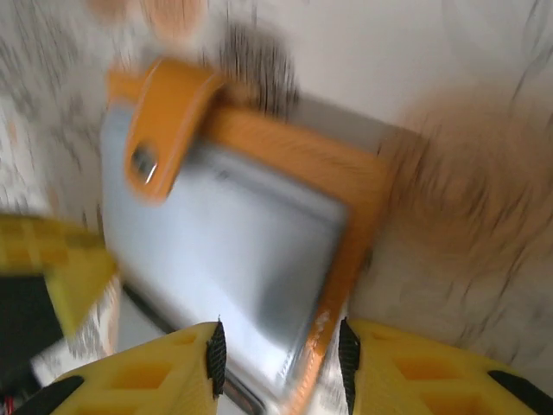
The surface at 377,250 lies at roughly 3.4 in from the camera.
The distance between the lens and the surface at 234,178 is 3.7 in.
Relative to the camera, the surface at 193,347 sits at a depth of 2.9 in.
